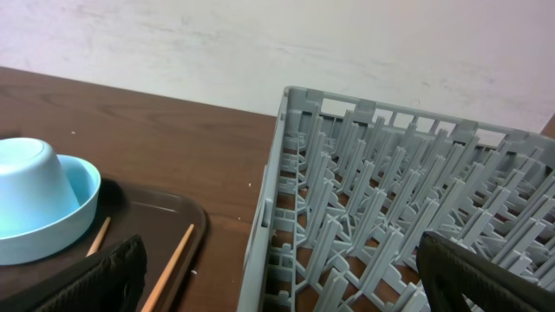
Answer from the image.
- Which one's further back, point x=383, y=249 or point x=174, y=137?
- point x=174, y=137
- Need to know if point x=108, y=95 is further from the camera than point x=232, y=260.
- yep
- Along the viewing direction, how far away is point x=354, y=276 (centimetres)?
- about 28.0 centimeters
